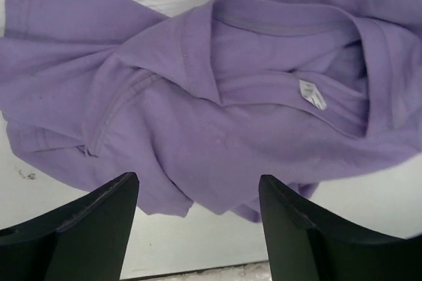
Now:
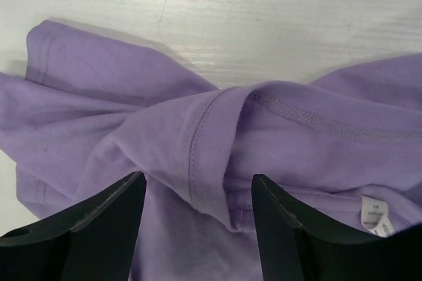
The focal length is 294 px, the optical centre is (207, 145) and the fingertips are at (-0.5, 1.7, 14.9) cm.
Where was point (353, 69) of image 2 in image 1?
out of view
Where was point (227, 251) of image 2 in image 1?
[220, 121]
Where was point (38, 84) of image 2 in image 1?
[24, 39]
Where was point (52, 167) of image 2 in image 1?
[50, 112]
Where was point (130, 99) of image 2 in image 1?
[110, 41]
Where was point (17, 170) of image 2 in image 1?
[9, 129]
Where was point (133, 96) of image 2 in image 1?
[112, 39]
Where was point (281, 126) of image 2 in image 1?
[235, 32]
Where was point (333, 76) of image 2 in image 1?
out of view
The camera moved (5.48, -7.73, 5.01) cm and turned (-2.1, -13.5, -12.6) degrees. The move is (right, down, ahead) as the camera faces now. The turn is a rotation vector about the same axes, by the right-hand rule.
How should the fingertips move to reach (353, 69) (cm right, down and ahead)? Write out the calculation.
Match in image 1: out of view, so can't triangulate
Depth ≈ 17.2 cm
Right of the camera ≈ 8.7 cm
Down from the camera ≈ -4.5 cm
From the fingertips = (right, down, depth) − fingertips = (8.7, -4.5, 17.2) − (-0.5, 1.7, 14.9) = (9.2, -6.2, 2.3) cm
If I closed now, would that point be between the fingertips? no
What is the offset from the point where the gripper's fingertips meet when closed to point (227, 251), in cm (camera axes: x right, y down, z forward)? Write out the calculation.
Match in image 1: (220, 121)
Lens distortion: small
With the camera's turn undone = (220, 121) rotated by (2.1, 13.5, 12.6) degrees = (298, 120)
Disparity in y = 120 − 251 = -131 px
Pixels from centre = 120 − 145 = -25 px
Depth = (focal length × move down − pixels from centre × move ahead) / disparity = (294 × (-7.73) − (-25) × 5.01) / (-131) = (-2272.62 − (-125.25)) / (-131) = -2147.37 / (-131) = 16.4 cm
Right of the camera = (x − centre x) × depth / focal length = (227 − 207) × 16.4 / 294 = 1.1 cm
Down from the camera = (y − centre y) × depth / focal length = (251 − 145) × 16.4 / 294 = 5.9 cm
From the fingertips = (right, down, depth) − fingertips = (1.1, 5.9, 16.4) − (-0.5, 1.7, 14.9) = (1.6, 4.2, 1.5) cm
If I closed now, would that point be between the fingertips? no
